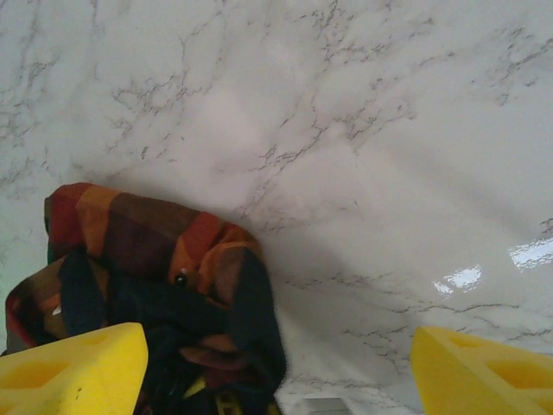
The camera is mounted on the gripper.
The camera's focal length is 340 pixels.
Is the shirt near <155, 268> less than 140 mm from the camera?
no
From this vantage point, how far off is the spot at <527, 291>? Give it in millimeters. Digits only.
213
Which one's further back, the spot at <228, 277> or the spot at <548, 216>?
spot at <228, 277>
camera to the spot at <413, 12> longer than camera to the spot at <182, 175>?
no
what is distance of the spot at <405, 398> to the camera
Give it in millimeters. Digits only.
270
How far away does the spot at <449, 159> sit from the point where this was shot? Give it in millimeters. Digits only.
212
How far is the spot at <182, 175> located from the spot at <527, 291>? Give it in millimeters. Digits only.
273
